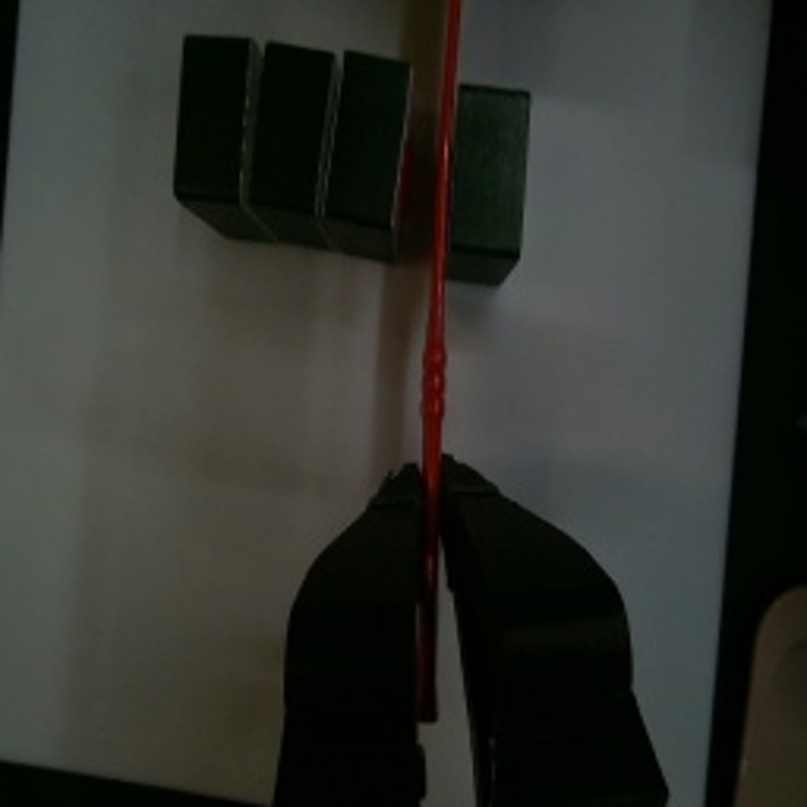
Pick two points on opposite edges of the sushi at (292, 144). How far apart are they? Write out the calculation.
True span ≈ 1.9 cm
Opposite edges: (252, 142), (327, 146)
Span in pixels = √((327 − 252)² + (146 − 142)²) = 75 px
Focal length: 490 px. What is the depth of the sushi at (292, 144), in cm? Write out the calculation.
Depth = focal length × true span ÷ span in pixels = 490 × 1.9 ÷ 75 = 12.4 cm
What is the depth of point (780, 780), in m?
0.153
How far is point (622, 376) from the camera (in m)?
0.157
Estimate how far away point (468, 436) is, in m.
0.158
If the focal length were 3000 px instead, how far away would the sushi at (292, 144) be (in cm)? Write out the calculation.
Depth = focal length × true span ÷ span in pixels = 3000 × 1.9 ÷ 75 = 76.0 cm
